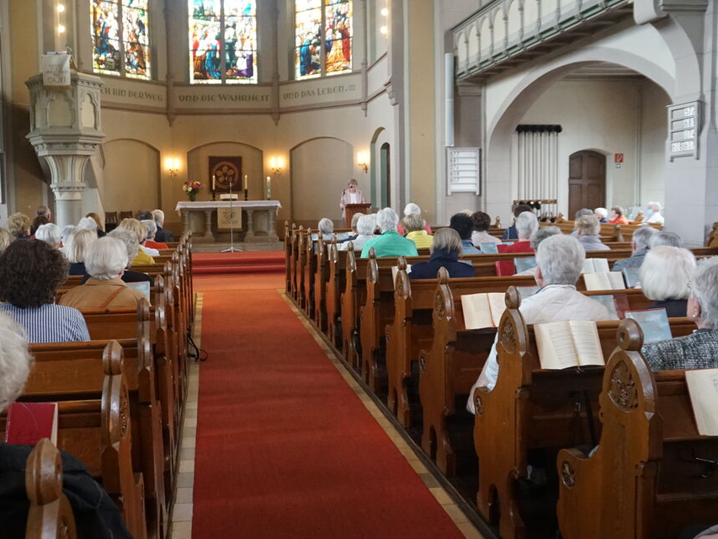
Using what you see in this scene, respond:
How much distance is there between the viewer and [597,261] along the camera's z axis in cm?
445

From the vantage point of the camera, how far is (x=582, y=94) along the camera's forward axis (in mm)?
14554

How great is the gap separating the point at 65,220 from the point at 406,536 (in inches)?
383

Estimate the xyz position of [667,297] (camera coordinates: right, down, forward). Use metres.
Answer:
(1.28, 0.12, 3.01)

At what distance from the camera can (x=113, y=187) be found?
51.3 feet

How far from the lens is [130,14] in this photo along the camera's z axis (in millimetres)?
16192

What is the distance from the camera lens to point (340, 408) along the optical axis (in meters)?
4.33

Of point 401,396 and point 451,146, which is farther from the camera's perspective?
point 451,146

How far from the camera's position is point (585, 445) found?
266cm

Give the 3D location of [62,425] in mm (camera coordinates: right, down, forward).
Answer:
(-792, 418, 1782)

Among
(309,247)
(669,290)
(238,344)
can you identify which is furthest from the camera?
(309,247)

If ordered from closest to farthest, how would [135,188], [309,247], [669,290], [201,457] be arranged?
[669,290] < [201,457] < [309,247] < [135,188]

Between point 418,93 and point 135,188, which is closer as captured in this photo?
point 418,93

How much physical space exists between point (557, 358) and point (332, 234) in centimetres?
517

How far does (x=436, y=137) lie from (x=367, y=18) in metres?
5.09

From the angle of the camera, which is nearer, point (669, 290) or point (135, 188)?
point (669, 290)

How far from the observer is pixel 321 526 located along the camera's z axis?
282cm

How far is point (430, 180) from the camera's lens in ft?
42.0

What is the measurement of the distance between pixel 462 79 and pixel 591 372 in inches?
395

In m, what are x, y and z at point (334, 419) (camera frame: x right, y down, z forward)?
(-0.15, 0.89, 4.13)

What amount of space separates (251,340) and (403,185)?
725 centimetres

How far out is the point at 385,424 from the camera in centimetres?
405

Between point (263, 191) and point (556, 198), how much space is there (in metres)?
7.08
